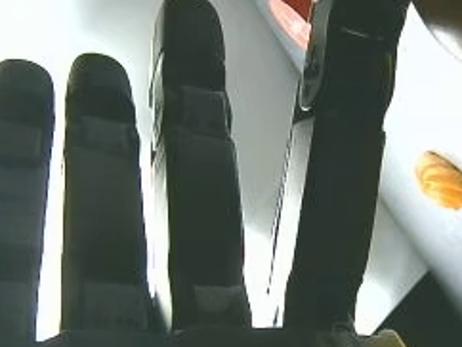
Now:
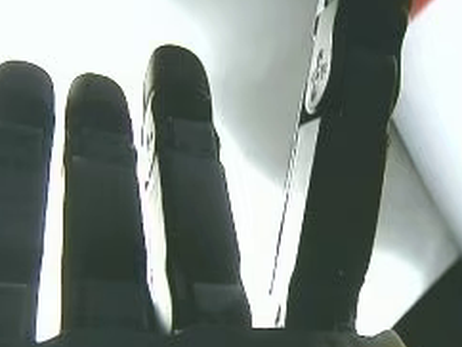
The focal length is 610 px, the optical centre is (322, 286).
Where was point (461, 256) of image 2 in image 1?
[429, 271]
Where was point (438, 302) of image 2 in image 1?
[408, 315]
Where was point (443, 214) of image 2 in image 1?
[406, 230]
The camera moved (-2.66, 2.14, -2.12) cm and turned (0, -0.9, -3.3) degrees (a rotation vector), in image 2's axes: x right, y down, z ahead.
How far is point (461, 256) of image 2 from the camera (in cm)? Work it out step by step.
Same point in image 1: (429, 271)
Lens distortion: small
With the camera's turn undone = (429, 271) rotated by (0, 0.9, 3.3) degrees = (440, 277)
Disparity in x = 440 - 461 = -21 px
Pixels from centre = 440 - 322 = 118 px
Depth = (focal length · move right - pixels from centre · move ahead) / disparity = (610 · (-2.66) - 118 · (-2.12)) / (-21) = (-1622.6 - (-250.16)) / (-21) = -1372.44 / (-21) = 65.4 cm
